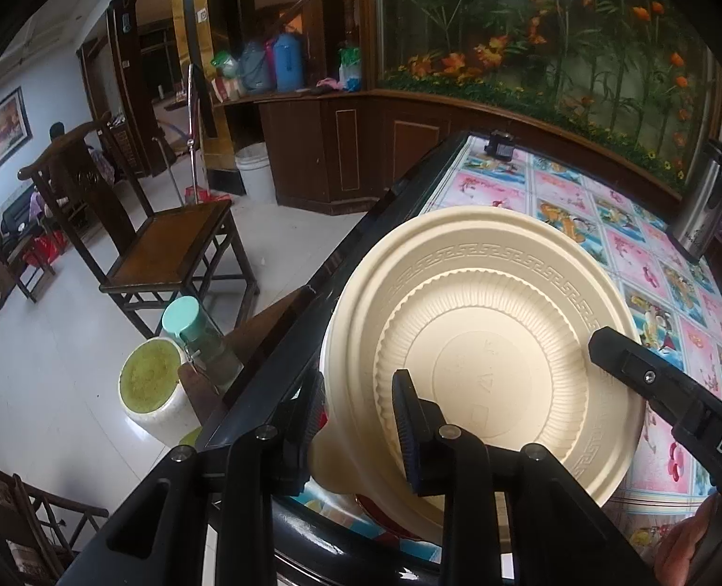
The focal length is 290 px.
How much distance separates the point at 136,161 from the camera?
7.998 feet

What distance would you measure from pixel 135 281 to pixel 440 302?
88.7 centimetres

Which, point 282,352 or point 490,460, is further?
point 282,352

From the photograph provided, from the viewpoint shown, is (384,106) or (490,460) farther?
(384,106)

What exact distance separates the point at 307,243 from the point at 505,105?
1.20 m

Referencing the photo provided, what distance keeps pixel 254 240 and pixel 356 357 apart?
1582mm

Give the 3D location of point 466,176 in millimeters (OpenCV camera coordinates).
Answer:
(180, -200, 446)

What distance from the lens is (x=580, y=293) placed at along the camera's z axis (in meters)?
0.12

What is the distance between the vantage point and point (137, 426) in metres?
0.81

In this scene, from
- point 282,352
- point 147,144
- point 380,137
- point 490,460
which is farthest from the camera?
point 147,144

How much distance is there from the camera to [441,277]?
13.8 centimetres

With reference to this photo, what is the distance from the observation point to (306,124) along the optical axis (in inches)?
49.76

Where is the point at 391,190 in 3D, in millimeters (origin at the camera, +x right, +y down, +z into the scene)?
(46, -155, 419)

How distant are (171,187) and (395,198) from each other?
2.78m

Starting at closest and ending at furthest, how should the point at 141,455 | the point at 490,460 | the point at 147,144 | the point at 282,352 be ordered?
the point at 490,460
the point at 282,352
the point at 141,455
the point at 147,144

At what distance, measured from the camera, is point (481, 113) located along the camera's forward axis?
101.2 cm

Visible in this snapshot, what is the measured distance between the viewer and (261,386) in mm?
206

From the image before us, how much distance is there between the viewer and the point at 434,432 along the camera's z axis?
0.252 feet

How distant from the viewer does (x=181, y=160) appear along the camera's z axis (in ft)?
9.02

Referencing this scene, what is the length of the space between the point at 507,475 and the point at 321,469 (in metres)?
0.05

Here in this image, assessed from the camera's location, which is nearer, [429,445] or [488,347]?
[429,445]

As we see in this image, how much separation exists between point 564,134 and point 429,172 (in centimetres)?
99.1

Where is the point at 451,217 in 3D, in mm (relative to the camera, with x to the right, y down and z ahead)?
(42, -35, 126)
